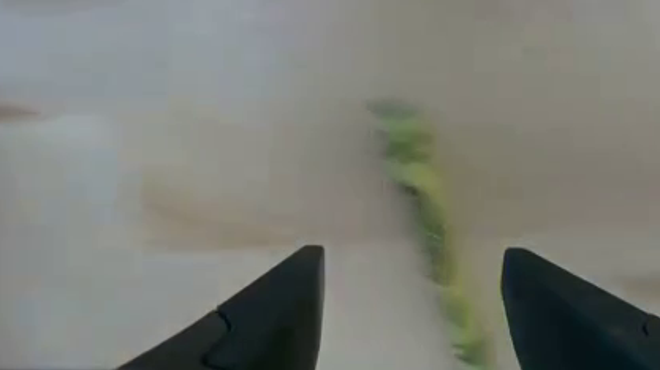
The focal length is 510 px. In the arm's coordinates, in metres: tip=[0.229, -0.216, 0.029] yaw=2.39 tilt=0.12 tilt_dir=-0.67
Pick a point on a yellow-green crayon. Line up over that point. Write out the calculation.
Yellow-green crayon: at (429, 237)
Spot straight below the gripper: (425, 211)
Offset right in the image ~ 0.002 m
Offset up in the image ~ -0.008 m
Image right, in the arm's axes = (cos(yaw), sin(yaw)) = (cos(2.39), sin(2.39)) = (-0.731, 0.683)
Image up, in the arm's axes = (-sin(yaw), cos(yaw)) = (-0.683, -0.731)
Move = offset right * image right + offset up * image up = 0.002 * (-0.731, 0.683) + (-0.008) * (-0.683, -0.731) = (0.004, 0.007) m
Target = tip + move = (0.229, -0.216) + (0.004, 0.007) = (0.233, -0.209) m
Length of the move = sqrt(0.004**2 + 0.007**2) = 0.008 m
Lined up before the move (within 0.02 m)? 0.008 < 0.02, so yes
